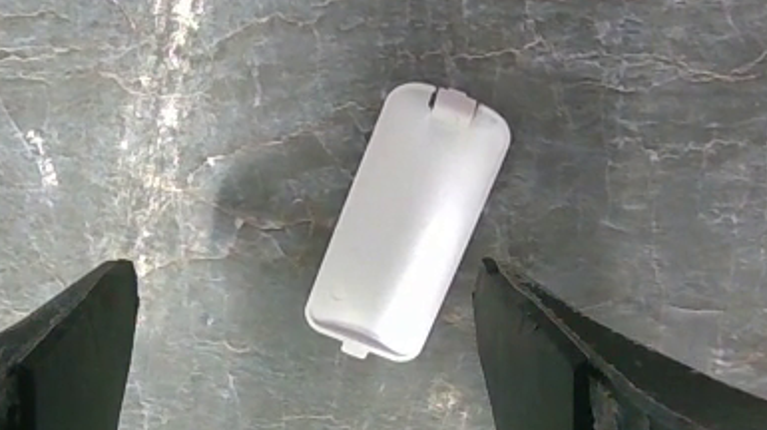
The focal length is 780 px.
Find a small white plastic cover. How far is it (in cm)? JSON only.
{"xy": [439, 146], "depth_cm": 16.1}
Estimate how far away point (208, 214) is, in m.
0.178
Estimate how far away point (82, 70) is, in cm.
17.5
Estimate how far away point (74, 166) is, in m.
0.180
